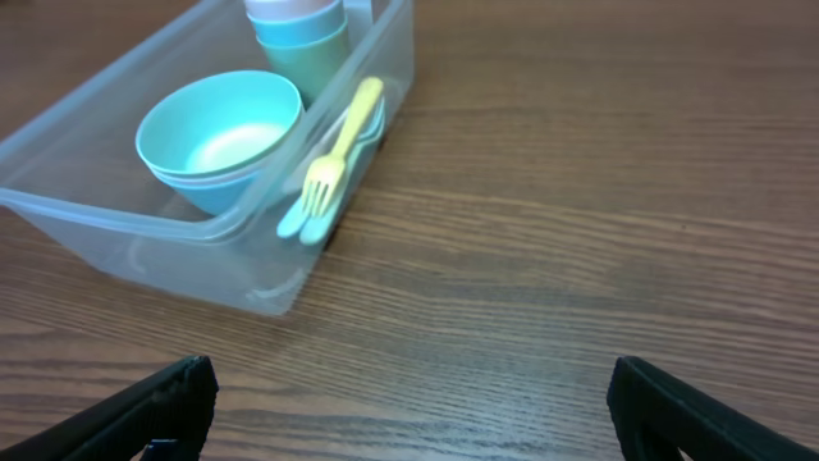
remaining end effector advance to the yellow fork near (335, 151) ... 20.7cm
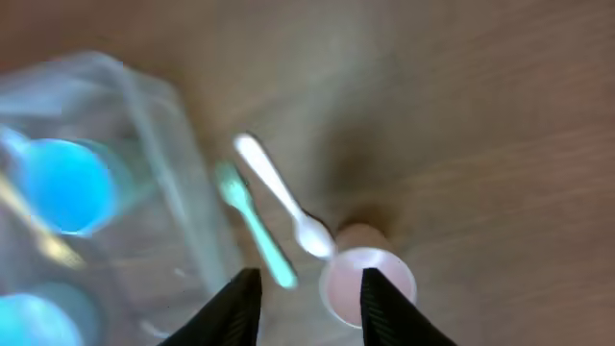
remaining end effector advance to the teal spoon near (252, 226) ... 21.6cm
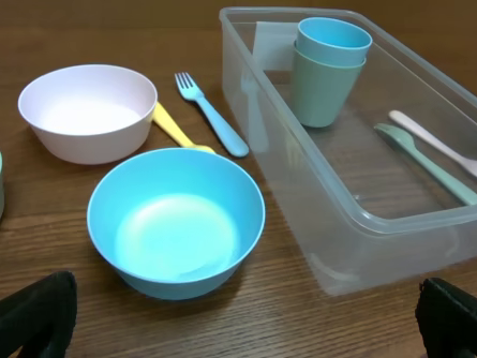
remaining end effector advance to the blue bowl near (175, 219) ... 16.3cm
